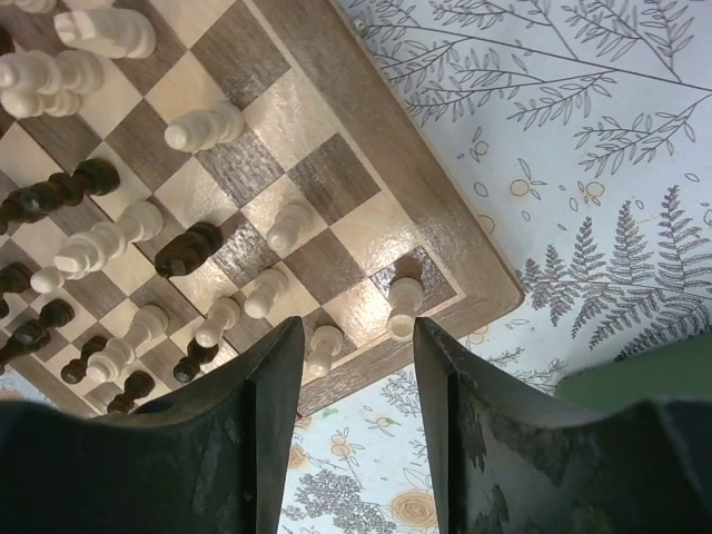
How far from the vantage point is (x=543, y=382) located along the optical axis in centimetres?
25.2

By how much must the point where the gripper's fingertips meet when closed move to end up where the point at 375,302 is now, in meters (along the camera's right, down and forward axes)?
(0.009, -0.005, 0.065)

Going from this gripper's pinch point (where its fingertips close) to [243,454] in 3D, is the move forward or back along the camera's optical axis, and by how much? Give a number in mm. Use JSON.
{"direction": "back", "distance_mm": 70}

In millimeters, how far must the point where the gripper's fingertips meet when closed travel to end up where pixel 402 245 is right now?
62

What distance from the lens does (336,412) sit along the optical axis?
0.286 metres

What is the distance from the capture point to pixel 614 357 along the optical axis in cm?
23.8

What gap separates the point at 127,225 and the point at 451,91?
153 mm

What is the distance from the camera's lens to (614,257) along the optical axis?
213 mm

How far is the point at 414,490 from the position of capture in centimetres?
30.9

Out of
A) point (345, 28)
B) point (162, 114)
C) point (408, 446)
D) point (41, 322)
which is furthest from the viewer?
point (408, 446)

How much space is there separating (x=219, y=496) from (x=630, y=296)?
0.224 metres

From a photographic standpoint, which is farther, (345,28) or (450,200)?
(450,200)

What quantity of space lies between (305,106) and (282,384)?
11.6cm

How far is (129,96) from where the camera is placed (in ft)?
0.609

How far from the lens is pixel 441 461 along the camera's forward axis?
0.103 meters

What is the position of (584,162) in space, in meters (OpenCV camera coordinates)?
(0.102, -0.049, 0.196)

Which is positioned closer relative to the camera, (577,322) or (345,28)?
(345,28)

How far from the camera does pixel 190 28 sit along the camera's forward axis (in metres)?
0.170

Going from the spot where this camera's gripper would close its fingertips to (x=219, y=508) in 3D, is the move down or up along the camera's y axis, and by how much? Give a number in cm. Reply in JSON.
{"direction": "down", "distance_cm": 1.8}

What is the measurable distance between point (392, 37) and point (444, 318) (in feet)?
0.424

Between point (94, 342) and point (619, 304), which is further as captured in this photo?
point (94, 342)

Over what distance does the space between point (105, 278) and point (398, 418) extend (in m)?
0.192

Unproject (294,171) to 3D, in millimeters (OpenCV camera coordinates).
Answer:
(-29, -44, 191)

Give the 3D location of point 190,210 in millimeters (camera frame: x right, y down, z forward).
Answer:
(-80, -29, 206)

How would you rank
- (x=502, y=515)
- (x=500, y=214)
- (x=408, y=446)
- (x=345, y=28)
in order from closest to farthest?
1. (x=502, y=515)
2. (x=345, y=28)
3. (x=500, y=214)
4. (x=408, y=446)

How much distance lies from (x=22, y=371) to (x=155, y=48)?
0.741 feet

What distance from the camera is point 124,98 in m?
0.186
